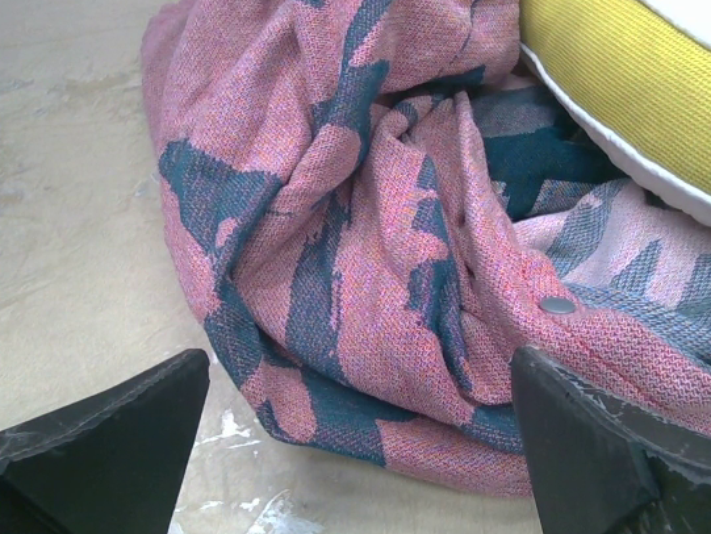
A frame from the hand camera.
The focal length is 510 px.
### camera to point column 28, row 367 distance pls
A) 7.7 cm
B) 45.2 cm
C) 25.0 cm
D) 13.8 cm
C

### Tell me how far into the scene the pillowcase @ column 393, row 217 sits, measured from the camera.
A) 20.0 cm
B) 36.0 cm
A

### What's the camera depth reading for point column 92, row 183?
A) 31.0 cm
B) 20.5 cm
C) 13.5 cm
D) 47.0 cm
A

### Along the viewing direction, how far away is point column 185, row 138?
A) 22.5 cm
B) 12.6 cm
A

